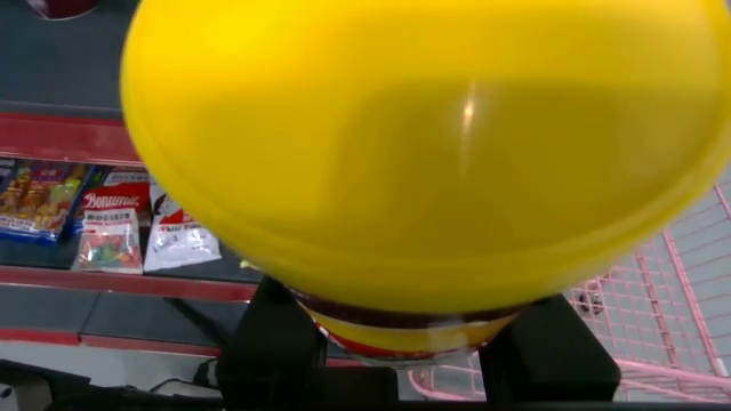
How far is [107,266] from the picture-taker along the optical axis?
0.685 m

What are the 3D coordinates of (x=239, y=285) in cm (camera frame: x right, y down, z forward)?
(-21.8, 13.9, 68.0)

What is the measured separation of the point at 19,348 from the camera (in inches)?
42.32

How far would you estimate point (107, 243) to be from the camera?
0.689 meters

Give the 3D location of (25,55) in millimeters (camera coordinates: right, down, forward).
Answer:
(-317, -145, 363)

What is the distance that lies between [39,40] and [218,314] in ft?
2.695

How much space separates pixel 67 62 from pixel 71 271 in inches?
19.12

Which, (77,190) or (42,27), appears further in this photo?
(77,190)

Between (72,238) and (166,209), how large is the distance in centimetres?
18.7

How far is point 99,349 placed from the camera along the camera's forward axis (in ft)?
3.505

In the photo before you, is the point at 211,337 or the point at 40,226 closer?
the point at 40,226

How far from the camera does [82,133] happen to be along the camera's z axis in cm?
32.0

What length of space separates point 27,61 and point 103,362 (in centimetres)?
98.3

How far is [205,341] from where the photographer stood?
102.6cm

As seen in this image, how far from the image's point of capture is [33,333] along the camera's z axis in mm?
1038

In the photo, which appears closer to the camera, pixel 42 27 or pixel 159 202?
pixel 42 27

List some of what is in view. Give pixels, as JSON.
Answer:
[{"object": "held can", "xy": [417, 171]}]

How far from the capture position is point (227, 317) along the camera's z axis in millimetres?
1049
